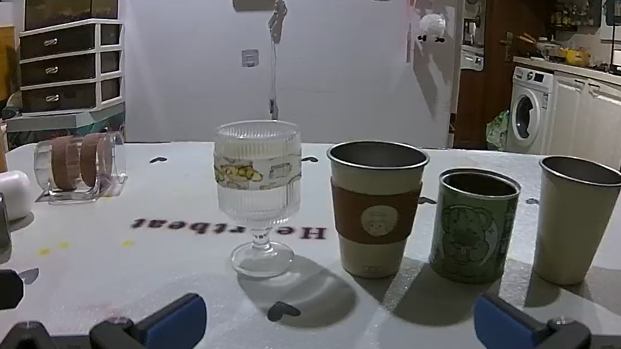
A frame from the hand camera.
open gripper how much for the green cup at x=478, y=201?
7 centimeters
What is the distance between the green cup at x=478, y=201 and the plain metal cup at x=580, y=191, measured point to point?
9 centimeters
